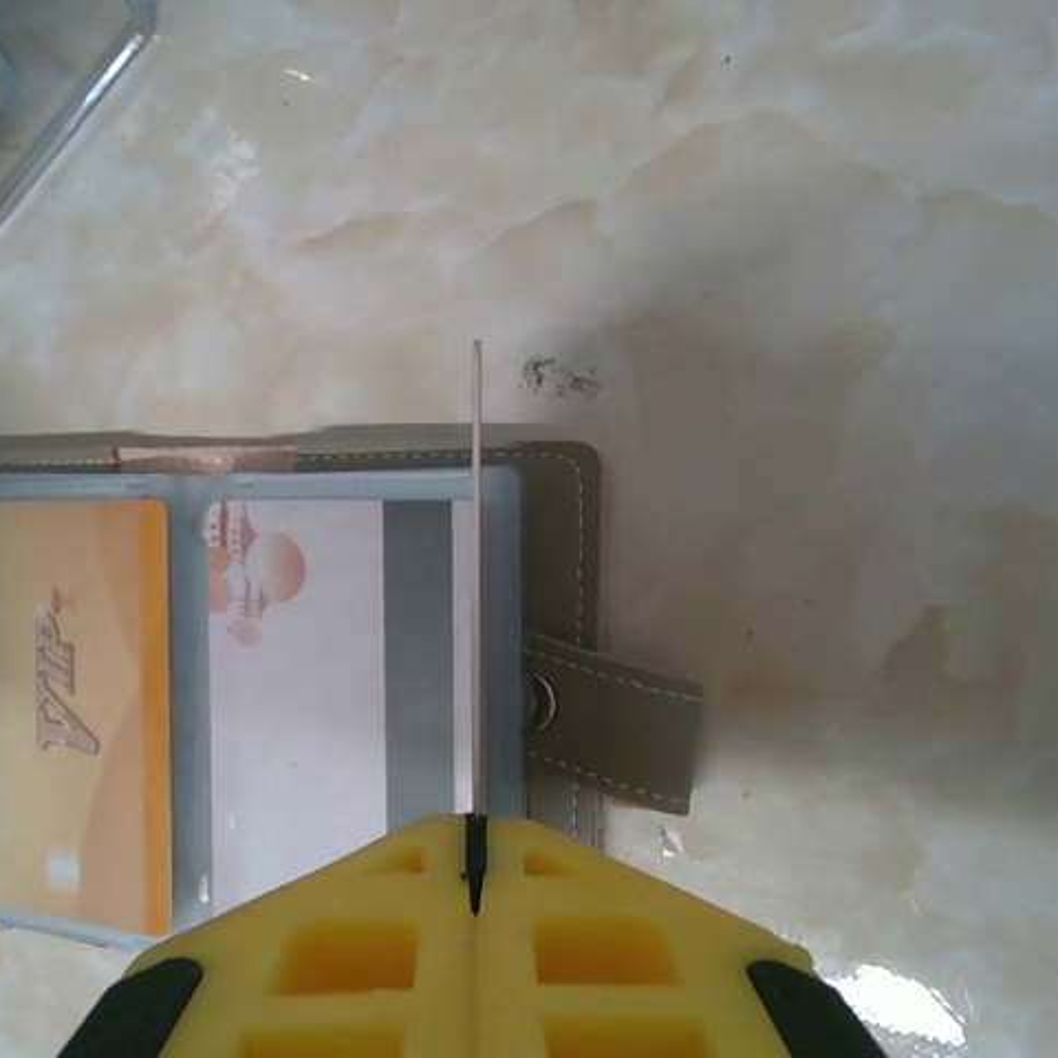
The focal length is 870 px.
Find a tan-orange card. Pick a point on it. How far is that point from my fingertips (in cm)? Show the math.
Where the fingertips would meet: at (480, 866), depth: about 9.3 cm
Tan-orange card: at (65, 589), depth: about 17.5 cm
Forward = object depth - fingertip depth = 17.5 - 9.3 = 8.2 cm
Right of the fingertips: about -8.3 cm
Down from the fingertips: about -2.5 cm
Total distance = sqrt(forward^2 + right^2 + down^2) = sqrt(8.2^2 + (-8.3)^2 + (-2.5)^2) = 11.9 cm
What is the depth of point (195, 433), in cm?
17.9
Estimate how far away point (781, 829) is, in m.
0.14
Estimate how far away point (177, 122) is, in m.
0.18
